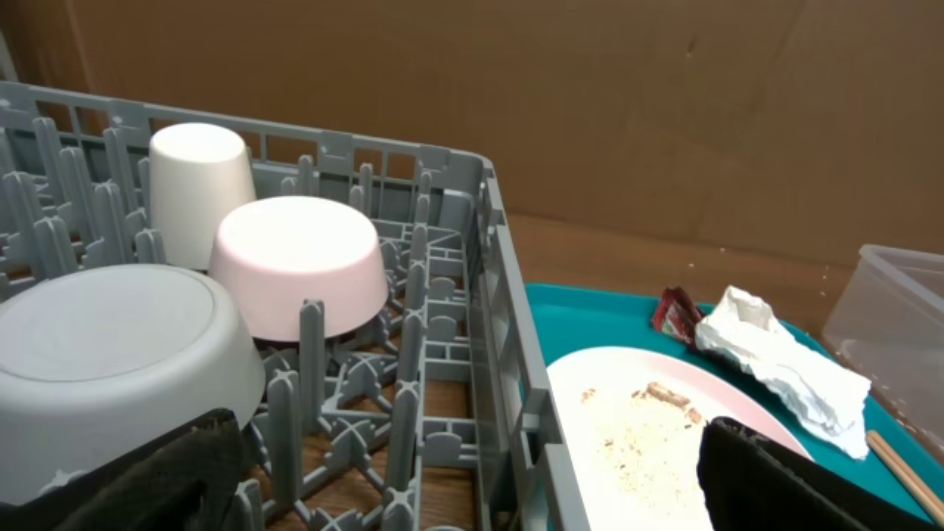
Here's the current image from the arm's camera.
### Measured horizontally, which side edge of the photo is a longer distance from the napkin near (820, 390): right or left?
left

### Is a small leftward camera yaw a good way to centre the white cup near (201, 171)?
yes

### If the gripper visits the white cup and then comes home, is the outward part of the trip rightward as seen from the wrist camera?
no

